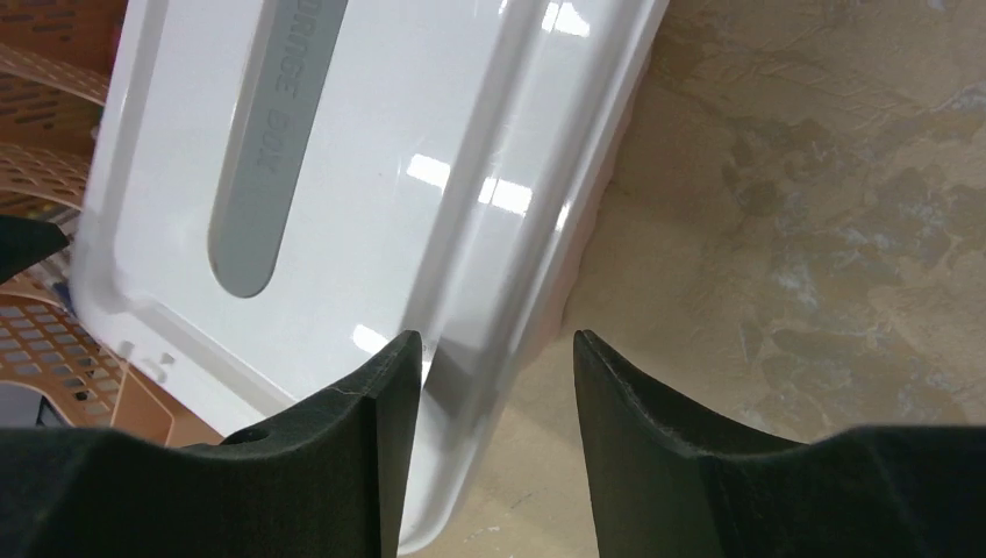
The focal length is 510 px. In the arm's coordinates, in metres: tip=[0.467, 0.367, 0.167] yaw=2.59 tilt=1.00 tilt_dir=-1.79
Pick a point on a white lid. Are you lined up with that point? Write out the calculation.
White lid: at (470, 98)
Going straight down, the gripper lands at: (496, 338)
Gap right in the picture: about 0.000 m
Gap up in the picture: about 0.067 m
Picture right, in the arm's axes = (cos(yaw), sin(yaw)) = (cos(2.59), sin(2.59)) = (-0.852, 0.524)
Picture up, in the arm's axes = (-sin(yaw), cos(yaw)) = (-0.524, -0.852)
Move = gap right * picture right + gap up * picture up = 0.000 * (-0.852, 0.524) + 0.067 * (-0.524, -0.852) = (-0.035, -0.057) m
Goal = tip + move = (0.467, 0.367) + (-0.035, -0.057) = (0.432, 0.310) m
Length of the move = sqrt((-0.035)^2 + (-0.057)^2) = 0.067 m
Lined up (within 0.02 m)? 0.067 >= 0.02, so no
